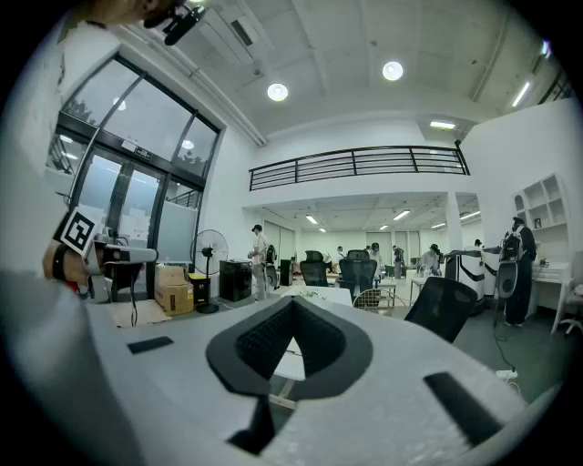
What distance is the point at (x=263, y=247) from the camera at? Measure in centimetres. Roughly 284.9 cm
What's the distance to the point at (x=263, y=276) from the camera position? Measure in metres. Roughly 2.691 m
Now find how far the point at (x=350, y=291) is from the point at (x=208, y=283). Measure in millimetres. Roughly 2638 mm
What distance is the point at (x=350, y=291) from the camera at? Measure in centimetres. Roughly 176.8 cm
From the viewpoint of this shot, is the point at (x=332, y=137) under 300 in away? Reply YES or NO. YES
